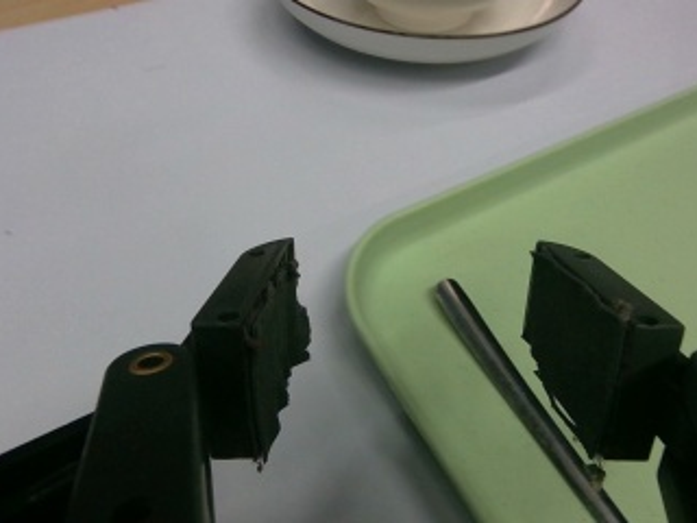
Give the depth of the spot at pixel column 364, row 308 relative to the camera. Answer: 6 in
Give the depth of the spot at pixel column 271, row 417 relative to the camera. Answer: 3 in
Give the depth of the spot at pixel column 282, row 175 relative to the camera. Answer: 8 in
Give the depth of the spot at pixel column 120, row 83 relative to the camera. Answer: 10 in
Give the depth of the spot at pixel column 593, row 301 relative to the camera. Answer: 3 in
